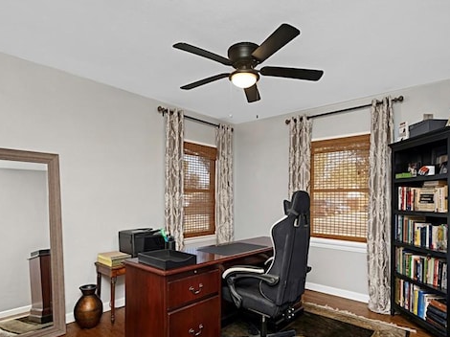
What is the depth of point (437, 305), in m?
2.87
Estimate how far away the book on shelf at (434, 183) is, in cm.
306.1
